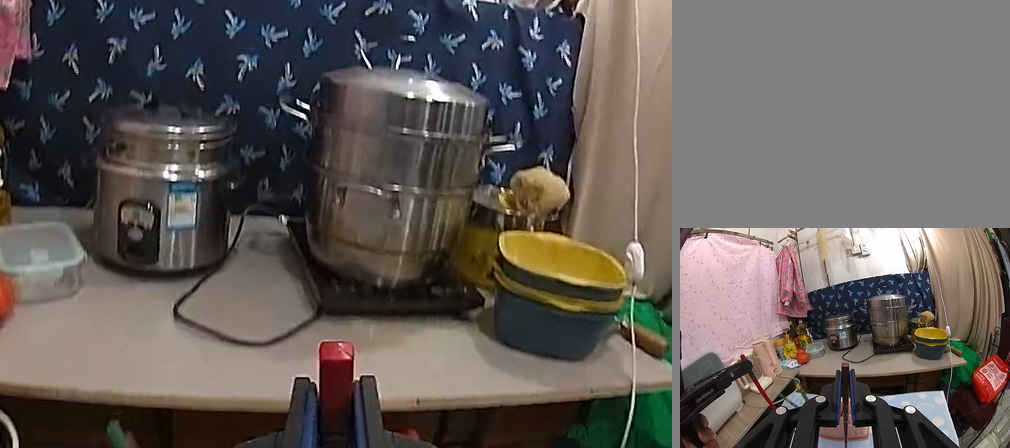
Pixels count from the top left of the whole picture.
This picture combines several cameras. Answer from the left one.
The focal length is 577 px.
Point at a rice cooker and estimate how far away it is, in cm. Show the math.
Pixel: (166, 217)
Endpoints: (96, 186), (226, 196)
Span in pixels = sqrt((226 - 96)^2 + (196 - 186)^2) = 130 px
Physical span ≈ 21.8 cm
Distance from the camera = focal length * physical span / span in pixels = 577 * 21.8 / 130 = 96.8 cm
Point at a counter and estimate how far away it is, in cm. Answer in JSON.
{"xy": [428, 367], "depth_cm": 79.7}
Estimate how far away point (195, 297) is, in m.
0.90
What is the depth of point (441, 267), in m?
0.95
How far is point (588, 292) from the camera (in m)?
0.78
